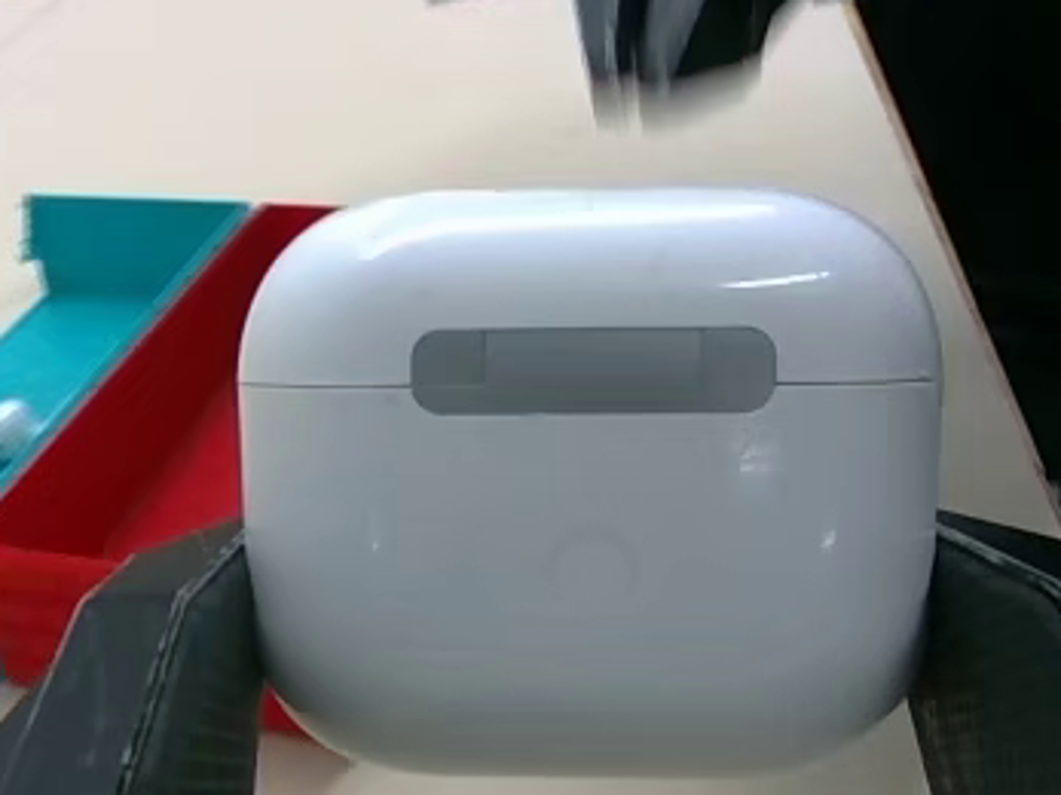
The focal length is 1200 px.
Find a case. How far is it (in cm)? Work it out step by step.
Position in the image: (588, 472)
Opposite edges: (243, 483), (937, 483)
Size in the image = 937 - 243 = 694 px
Real size ≈ 5.1 cm
Depth = focal length · real size / size in the image = 1200 · 5.1 / 694 = 8.8 cm
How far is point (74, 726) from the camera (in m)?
0.067
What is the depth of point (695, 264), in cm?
8.3
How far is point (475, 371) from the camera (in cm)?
8.6
